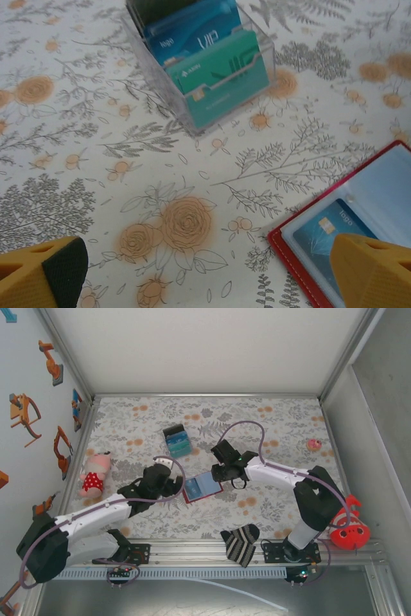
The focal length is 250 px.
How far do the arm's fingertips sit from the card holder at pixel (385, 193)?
19 centimetres

